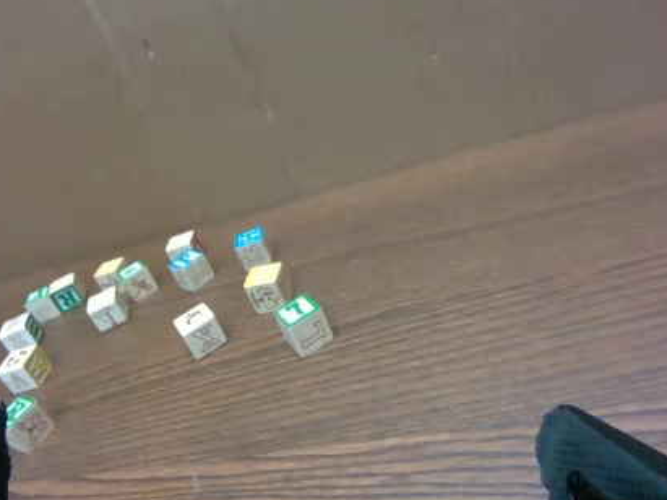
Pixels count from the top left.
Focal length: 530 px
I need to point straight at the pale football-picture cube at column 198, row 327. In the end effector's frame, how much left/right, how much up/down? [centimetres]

7.6 centimetres to the left, then 17.4 centimetres down.

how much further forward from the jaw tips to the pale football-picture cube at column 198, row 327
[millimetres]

290 millimetres.

